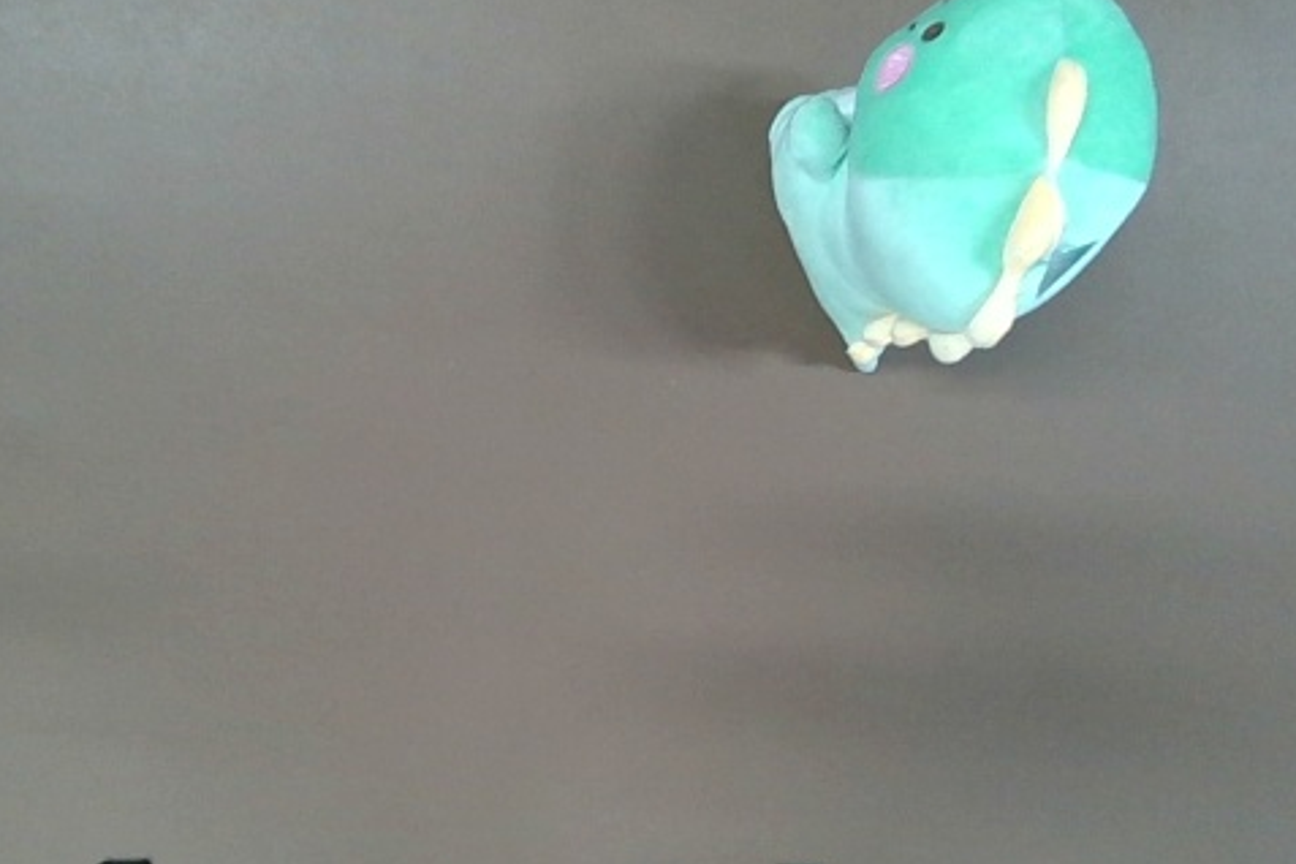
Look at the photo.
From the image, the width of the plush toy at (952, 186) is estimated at 4.3 in.
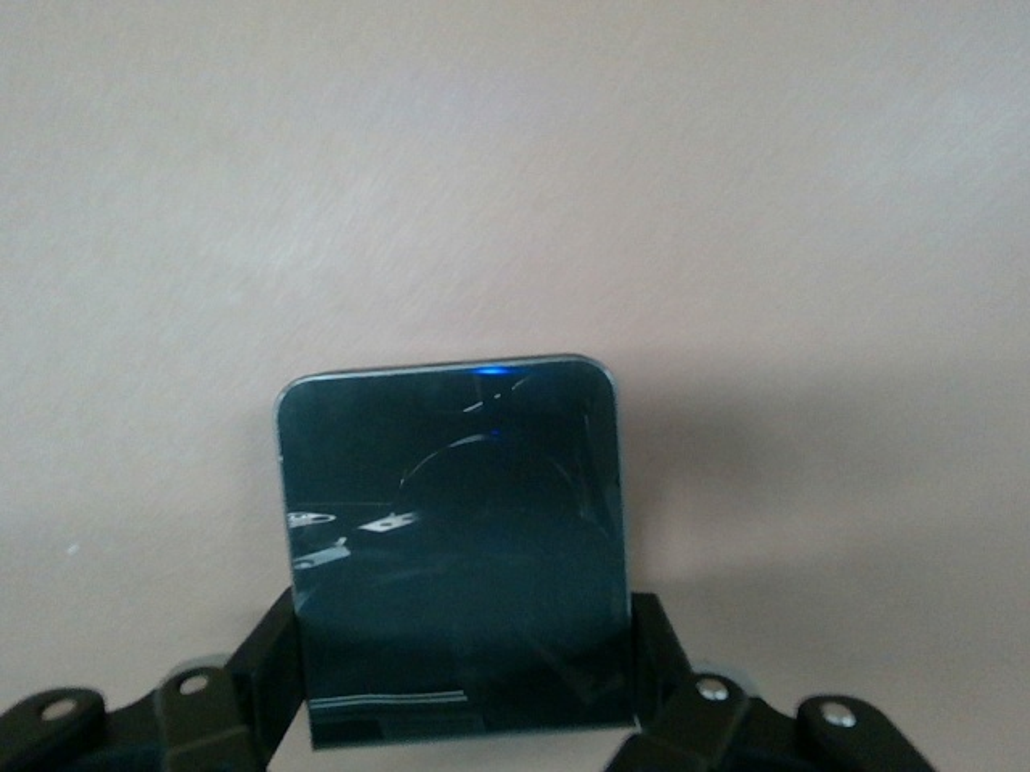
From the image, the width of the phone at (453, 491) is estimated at 2.8 in.
